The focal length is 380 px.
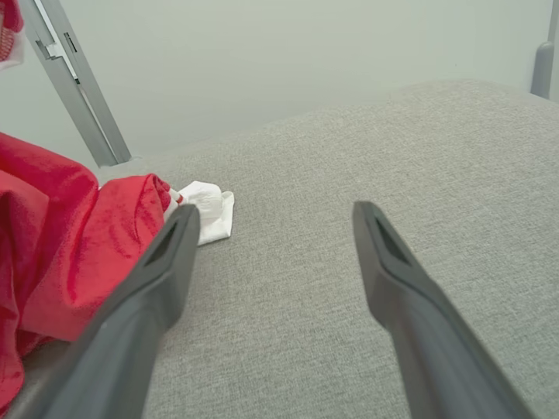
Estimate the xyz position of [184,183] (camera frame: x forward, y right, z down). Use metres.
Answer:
(0.371, -0.094, -0.026)

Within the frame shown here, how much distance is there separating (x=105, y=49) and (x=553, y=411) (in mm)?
753

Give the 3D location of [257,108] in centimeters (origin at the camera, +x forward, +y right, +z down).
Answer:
(77.5, -4.5, -20.6)

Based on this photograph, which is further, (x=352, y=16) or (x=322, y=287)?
(x=352, y=16)

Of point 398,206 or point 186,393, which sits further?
point 398,206

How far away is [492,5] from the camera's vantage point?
2.474 feet

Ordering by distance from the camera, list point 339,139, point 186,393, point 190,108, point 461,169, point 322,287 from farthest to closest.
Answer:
point 190,108 → point 339,139 → point 461,169 → point 322,287 → point 186,393

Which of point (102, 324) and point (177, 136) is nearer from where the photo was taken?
point (102, 324)

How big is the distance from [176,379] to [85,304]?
2.50 inches

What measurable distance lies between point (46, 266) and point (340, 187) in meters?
0.214

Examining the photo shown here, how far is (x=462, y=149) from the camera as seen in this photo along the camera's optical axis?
33.3cm

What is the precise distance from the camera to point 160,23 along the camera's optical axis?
25.80 inches

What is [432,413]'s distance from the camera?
68 mm

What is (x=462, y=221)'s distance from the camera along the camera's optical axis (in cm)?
26.3

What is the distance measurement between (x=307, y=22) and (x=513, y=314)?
645 mm

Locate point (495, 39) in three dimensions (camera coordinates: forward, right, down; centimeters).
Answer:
(79.6, 45.1, -35.5)

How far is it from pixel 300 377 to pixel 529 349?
0.111 metres

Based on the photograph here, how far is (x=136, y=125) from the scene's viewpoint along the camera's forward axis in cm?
74.6

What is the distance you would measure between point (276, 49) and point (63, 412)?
743 mm

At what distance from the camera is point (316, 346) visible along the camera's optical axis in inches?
8.36

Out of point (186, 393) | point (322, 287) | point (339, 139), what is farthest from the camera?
point (339, 139)

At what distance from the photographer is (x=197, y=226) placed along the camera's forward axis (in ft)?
0.347

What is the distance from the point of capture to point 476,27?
2.534ft
